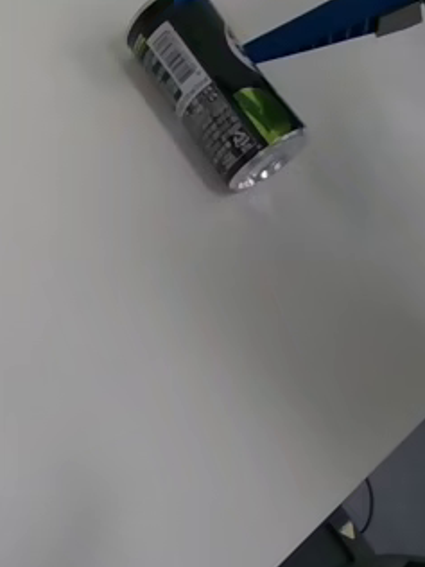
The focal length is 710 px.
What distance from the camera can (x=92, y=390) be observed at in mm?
317

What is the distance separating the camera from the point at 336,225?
0.413 metres

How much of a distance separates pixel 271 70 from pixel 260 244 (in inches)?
5.26

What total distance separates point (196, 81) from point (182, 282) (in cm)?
10.7

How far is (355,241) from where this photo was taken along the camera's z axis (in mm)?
413

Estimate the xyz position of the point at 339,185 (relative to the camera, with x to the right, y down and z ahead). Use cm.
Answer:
(7.8, -6.0, 42.8)

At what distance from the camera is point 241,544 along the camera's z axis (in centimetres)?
31.2

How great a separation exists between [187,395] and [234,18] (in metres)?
0.258

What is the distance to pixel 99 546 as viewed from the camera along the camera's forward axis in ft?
0.953

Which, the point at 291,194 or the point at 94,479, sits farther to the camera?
the point at 291,194

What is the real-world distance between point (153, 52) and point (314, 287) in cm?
15.6

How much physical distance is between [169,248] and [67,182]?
62 millimetres

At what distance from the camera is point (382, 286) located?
0.406m

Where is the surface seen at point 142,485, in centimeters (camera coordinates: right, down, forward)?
(-3.0, 8.7, 30.7)

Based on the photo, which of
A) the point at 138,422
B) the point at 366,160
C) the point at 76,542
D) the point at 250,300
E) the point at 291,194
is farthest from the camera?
the point at 366,160

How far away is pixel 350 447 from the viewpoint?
354 mm

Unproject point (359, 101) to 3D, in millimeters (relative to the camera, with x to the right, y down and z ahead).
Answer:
(99, -123, 468)

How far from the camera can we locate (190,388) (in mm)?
335

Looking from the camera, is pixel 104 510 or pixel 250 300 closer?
pixel 104 510

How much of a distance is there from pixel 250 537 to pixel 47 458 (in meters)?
0.096

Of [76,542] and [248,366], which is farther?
[248,366]

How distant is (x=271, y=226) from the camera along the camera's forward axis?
1.293ft

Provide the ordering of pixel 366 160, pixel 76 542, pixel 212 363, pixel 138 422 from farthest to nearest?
1. pixel 366 160
2. pixel 212 363
3. pixel 138 422
4. pixel 76 542
